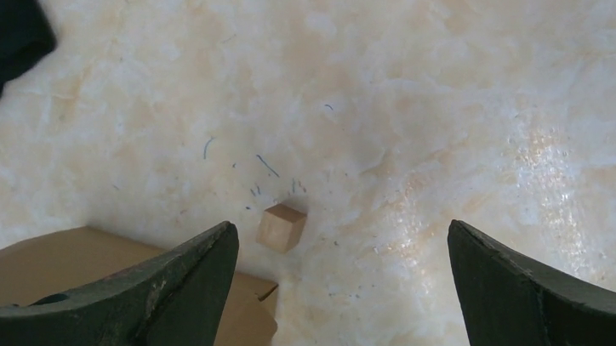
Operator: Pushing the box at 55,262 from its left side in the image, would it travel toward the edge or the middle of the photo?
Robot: The middle
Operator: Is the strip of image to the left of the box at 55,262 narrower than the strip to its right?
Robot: Yes
